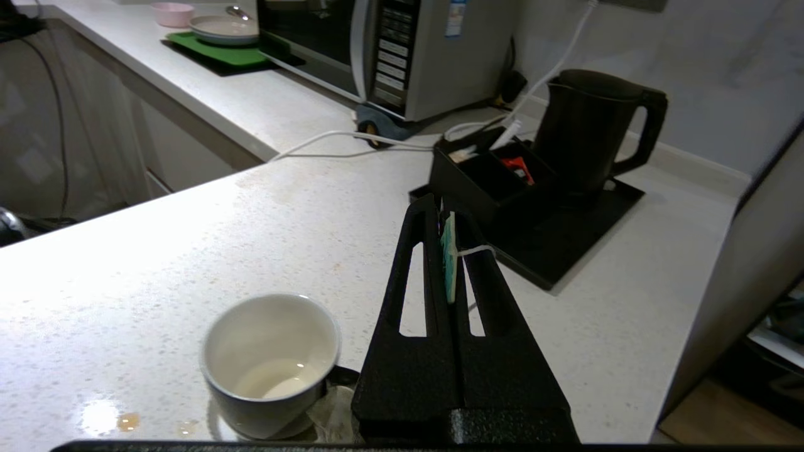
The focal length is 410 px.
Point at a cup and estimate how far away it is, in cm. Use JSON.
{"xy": [272, 341], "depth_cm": 31.6}
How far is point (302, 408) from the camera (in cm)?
27.3
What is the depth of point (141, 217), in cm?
50.6
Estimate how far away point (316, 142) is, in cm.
72.9
